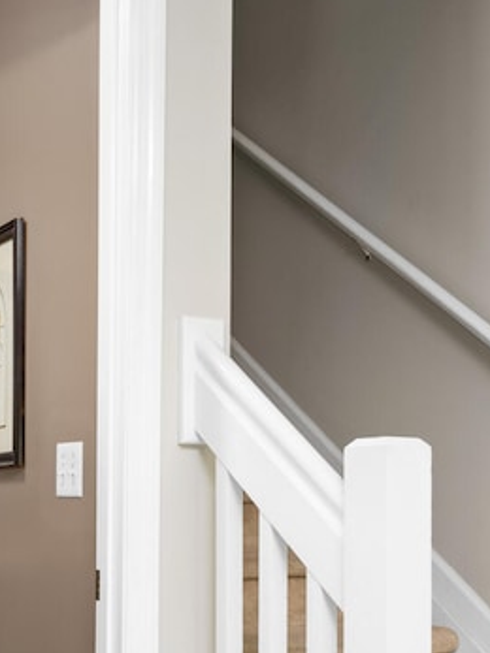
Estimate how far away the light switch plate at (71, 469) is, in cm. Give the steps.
Endpoints: (69, 441), (69, 499)
Physical size ≈ 12.3 cm
Size in the image = 499 - 441 = 58 px
Focal length ≈ 1180 px
Distance = focal length * physical size / size in the image = 1180 * 12.3 / 58 = 250.2 cm
